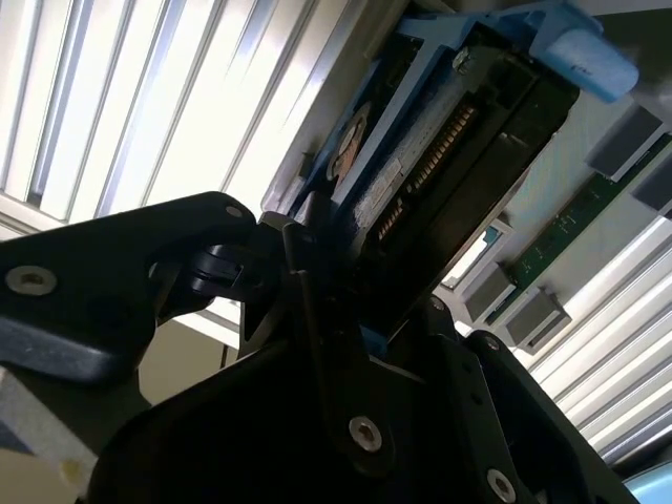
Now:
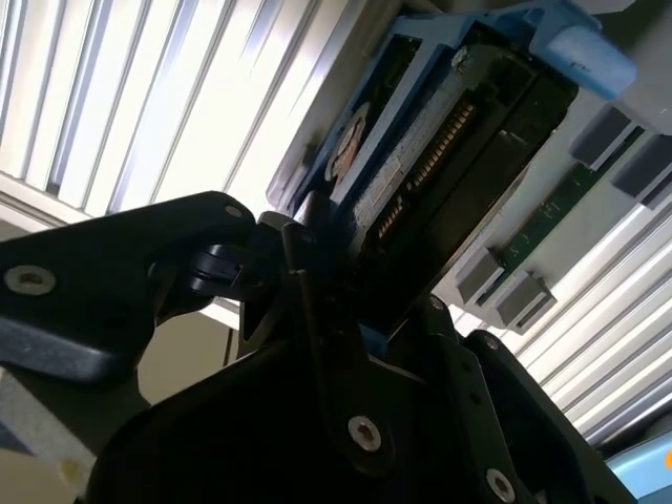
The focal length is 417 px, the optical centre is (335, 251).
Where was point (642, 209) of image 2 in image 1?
[662, 222]
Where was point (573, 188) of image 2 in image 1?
[591, 200]
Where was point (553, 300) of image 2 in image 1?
[567, 319]
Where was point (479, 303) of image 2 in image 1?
[488, 322]
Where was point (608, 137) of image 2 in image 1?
[630, 146]
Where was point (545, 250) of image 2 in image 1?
[558, 265]
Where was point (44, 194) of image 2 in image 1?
[25, 205]
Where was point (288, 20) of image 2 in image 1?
[283, 20]
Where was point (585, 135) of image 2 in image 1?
[604, 144]
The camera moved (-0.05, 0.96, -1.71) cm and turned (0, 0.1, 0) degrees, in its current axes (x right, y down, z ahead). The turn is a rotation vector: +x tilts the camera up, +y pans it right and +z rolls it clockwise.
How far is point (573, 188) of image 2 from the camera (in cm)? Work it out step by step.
Same point in image 1: (591, 200)
Lens distortion: small
Corrected for the turn = (591, 200) rotated by (0, -0.1, 0) degrees = (590, 200)
Parallax in x = 590 − 573 = 17 px
Pixels from centre = 590 − 335 = 255 px
Depth = (focal length × move right − pixels from centre × move ahead) / parallax = (417 × (-0.05) − 255 × (-1.71)) / 17 = (-20.85 − (-436.05)) / 17 = 415.2 / 17 = 24.4 cm
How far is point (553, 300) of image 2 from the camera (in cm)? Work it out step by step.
Same point in image 1: (567, 319)
Lens distortion: small
Corrected for the turn = (567, 319) rotated by (0, -0.1, 0) degrees = (566, 319)
Parallax in y = 319 − 300 = 19 px
Pixels from centre = 319 − 251 = 68 px
Depth = (focal length × move down − pixels from centre × move ahead) / parallax = (417 × 0.96 − 68 × (-1.71)) / 19 = (400.32 − (-116.28)) / 19 = 516.6 / 19 = 27.2 cm
